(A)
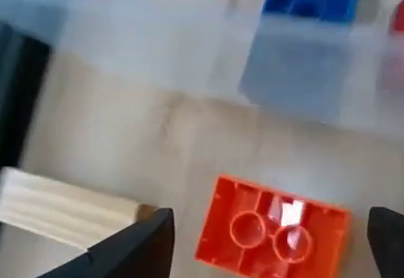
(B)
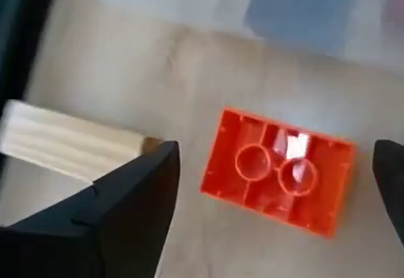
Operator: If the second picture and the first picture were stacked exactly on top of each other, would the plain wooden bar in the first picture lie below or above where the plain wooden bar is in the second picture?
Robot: below
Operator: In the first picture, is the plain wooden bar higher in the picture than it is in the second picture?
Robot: no
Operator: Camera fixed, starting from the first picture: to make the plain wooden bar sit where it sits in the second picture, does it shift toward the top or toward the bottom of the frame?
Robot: toward the top
